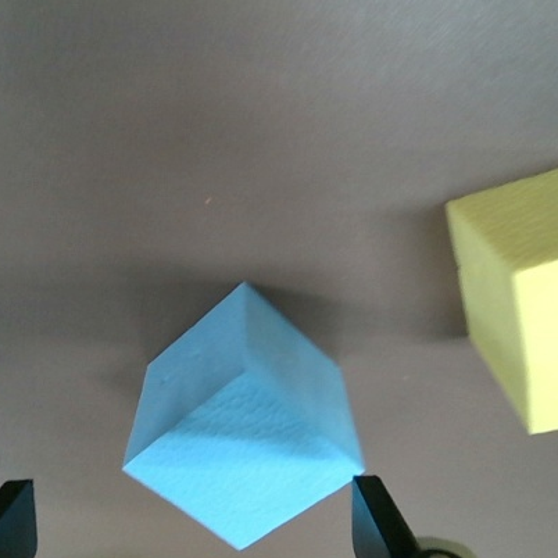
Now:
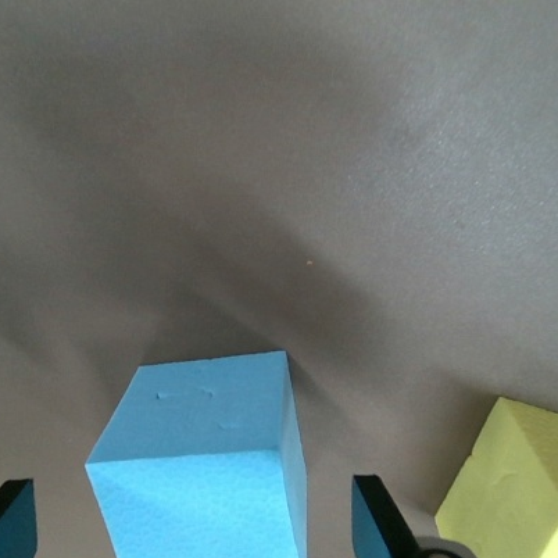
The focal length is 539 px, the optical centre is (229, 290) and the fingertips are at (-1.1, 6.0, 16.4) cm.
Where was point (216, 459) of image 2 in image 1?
[207, 407]
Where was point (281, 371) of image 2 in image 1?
[243, 301]
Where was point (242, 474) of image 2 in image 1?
[233, 406]
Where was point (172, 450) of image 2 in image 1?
[176, 418]
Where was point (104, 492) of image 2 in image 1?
[151, 479]
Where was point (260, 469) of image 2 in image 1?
[244, 394]
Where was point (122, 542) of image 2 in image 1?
[194, 507]
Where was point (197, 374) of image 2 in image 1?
[186, 344]
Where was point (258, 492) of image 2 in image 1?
[256, 412]
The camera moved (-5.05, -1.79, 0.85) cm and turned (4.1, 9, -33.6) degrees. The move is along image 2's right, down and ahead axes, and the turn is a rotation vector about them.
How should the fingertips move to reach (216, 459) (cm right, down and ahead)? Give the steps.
Match in image 1: (207, 407)
Lens distortion: small
With the camera's turn undone = (207, 407) rotated by (-4.1, -9, 33.6) degrees = (49, 392)
Parallax in x = 49 - 216 = -167 px
Pixels from centre = 49 - 229 = -180 px
Depth = (focal length × move right - pixels from centre × move ahead) / parallax = (539 × (-5.05) - (-180) × 0.85) / (-167) = (-2721.95 - (-153)) / (-167) = -2568.95 / (-167) = 15.4 cm
Right of the camera = (x - centre x) × depth / focal length = (216 - 229) × 15.4 / 539 = -0.4 cm
Down from the camera = (y - centre y) × depth / focal length = (459 - 290) × 15.4 / 539 = 4.8 cm
Offset = (right, down, depth) - fingertips = (-0.4, 4.8, 15.4) - (-1.1, 6.0, 16.4) = (0.7, -1.2, -1.0) cm
Is that point where the fingertips would close? maybe
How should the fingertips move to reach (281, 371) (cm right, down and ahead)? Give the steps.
Match in image 1: (243, 301)
Lens distortion: small
With the camera's turn undone = (243, 301) rotated by (-4.1, -9, 33.6) degrees = (143, 319)
Parallax in x = 143 - 281 = -138 px
Pixels from centre = 143 - 229 = -86 px
Depth = (focal length × move right - pixels from centre × move ahead) / parallax = (539 × (-5.05) - (-86) × 0.85) / (-138) = (-2721.95 - (-73.1)) / (-138) = -2648.85 / (-138) = 19.2 cm
Right of the camera = (x - centre x) × depth / focal length = (281 - 229) × 19.2 / 539 = 1.9 cm
Down from the camera = (y - centre y) × depth / focal length = (371 - 290) × 19.2 / 539 = 2.9 cm
Offset = (right, down, depth) - fingertips = (1.9, 2.9, 19.2) - (-1.1, 6.0, 16.4) = (3.0, -3.1, 2.8) cm
Is that point where the fingertips would close? no
